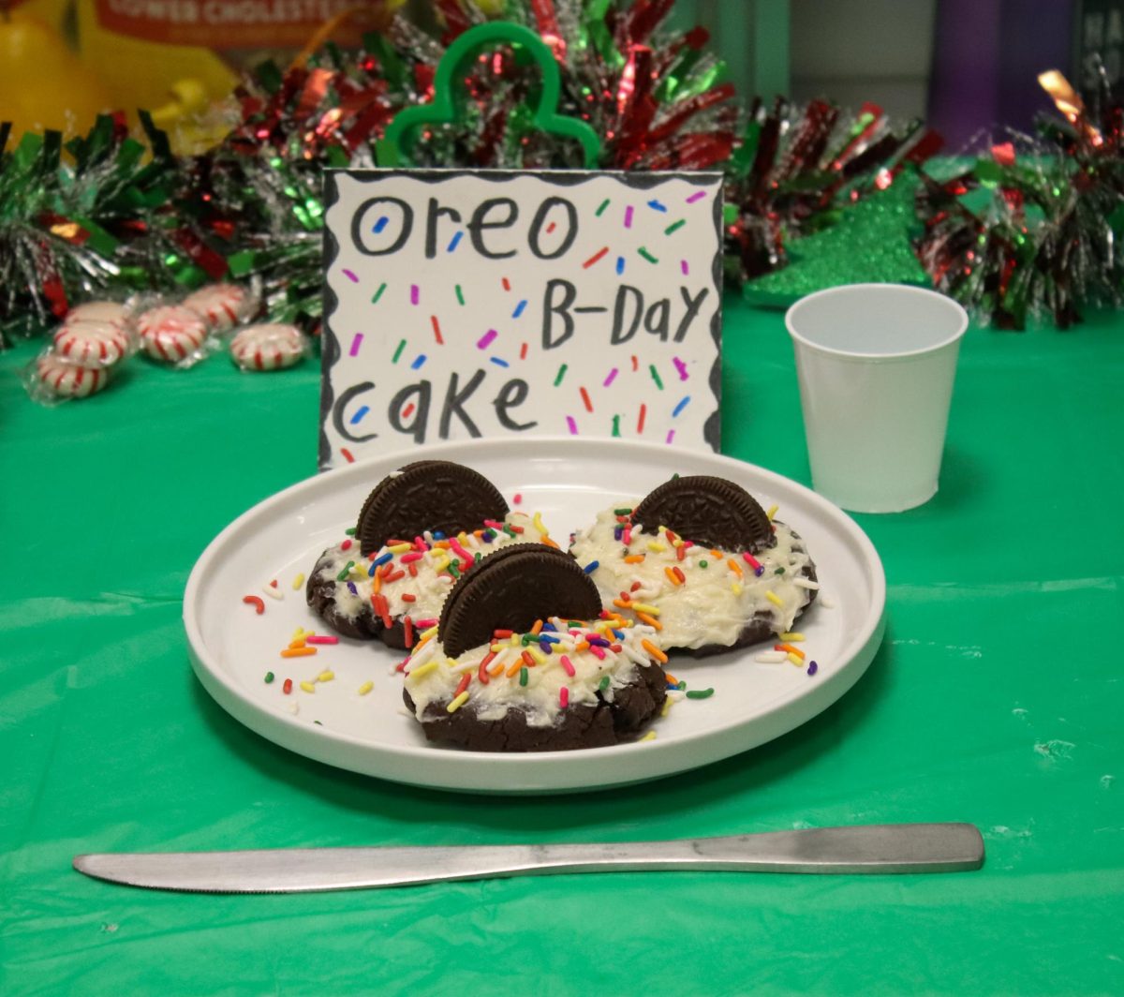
closer one (the white plastic cup near 875,390, the metal butter knife near 553,857):
metal butter knife
real length of the metal butter knife near 553,857 (cm):
23.6
approx. length of the white plastic cup near 875,390 (cm):
7.5
the chocolate cookie near 533,661 vs the green glittery ornament near 850,249 farther:
green glittery ornament
the chocolate cookie near 533,661 grasp width (cm):
7.0
dist the metal butter knife near 553,857 to the chocolate cookie near 533,661 (cm):
5.5
width (the green plastic cookie cutter near 450,109) (cm):
6.5
